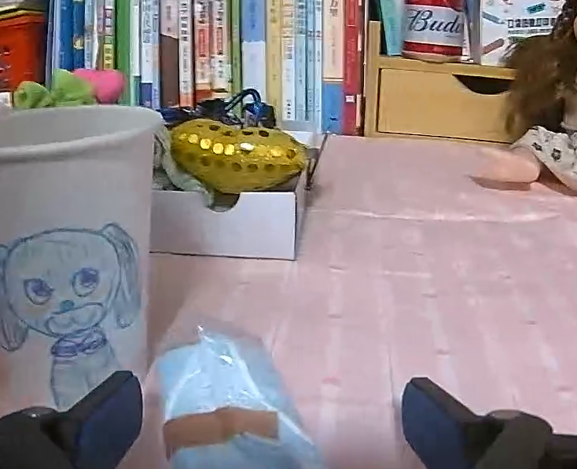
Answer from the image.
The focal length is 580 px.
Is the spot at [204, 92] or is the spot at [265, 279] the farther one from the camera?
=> The spot at [204, 92]
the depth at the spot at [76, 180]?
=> 15.0 cm
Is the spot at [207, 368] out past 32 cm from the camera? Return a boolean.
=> False
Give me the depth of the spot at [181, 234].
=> 29.8 cm
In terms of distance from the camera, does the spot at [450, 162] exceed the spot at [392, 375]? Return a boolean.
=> True
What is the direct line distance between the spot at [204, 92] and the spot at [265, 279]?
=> 43.5 cm
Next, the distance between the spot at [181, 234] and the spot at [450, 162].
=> 30.4 cm
